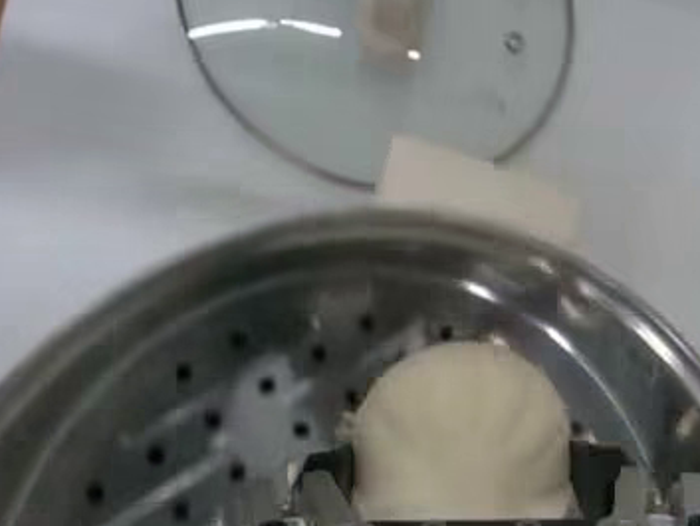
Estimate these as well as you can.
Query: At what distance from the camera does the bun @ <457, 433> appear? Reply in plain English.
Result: In this image, the depth of the bun @ <457, 433> is roughly 211 millimeters.
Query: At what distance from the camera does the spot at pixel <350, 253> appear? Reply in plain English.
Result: In this image, the depth of the spot at pixel <350, 253> is roughly 271 millimeters.
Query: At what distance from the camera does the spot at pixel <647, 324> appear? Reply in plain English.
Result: In this image, the depth of the spot at pixel <647, 324> is roughly 225 millimeters.
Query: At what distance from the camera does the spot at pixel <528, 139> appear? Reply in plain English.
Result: In this image, the depth of the spot at pixel <528, 139> is roughly 476 millimeters.
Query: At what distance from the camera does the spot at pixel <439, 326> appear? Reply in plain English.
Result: In this image, the depth of the spot at pixel <439, 326> is roughly 285 millimeters.
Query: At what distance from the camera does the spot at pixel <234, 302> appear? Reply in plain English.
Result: In this image, the depth of the spot at pixel <234, 302> is roughly 271 millimeters.
